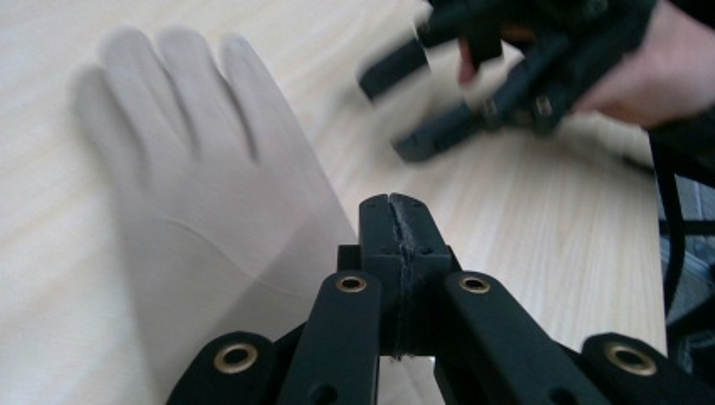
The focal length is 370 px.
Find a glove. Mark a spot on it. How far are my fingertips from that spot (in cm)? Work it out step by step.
Where the fingertips would meet: pixel (388, 227), depth ≈ 11.4 cm
Glove: pixel (194, 203), depth ≈ 17.6 cm
Ahead = object depth − fingertip depth = 17.6 − 11.4 = 6.2 cm
Right of the fingertips ≈ -8.8 cm
Down from the fingertips ≈ -0.7 cm
Total distance = √(ahead² + right² + down²) = √(6.2² + (-8.8)² + (-0.7)²) = 10.8 cm
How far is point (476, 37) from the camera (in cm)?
20.5
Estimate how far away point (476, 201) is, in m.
0.224
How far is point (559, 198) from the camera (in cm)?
24.6
